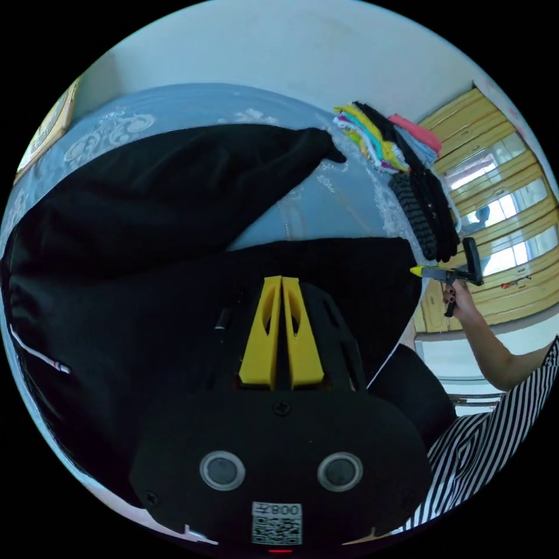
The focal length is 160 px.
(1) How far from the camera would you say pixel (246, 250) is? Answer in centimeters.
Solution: 20.5
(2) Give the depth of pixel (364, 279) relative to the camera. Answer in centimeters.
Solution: 29.0
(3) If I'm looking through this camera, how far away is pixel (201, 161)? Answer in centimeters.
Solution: 20.2
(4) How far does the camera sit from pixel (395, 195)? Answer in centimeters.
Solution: 55.5
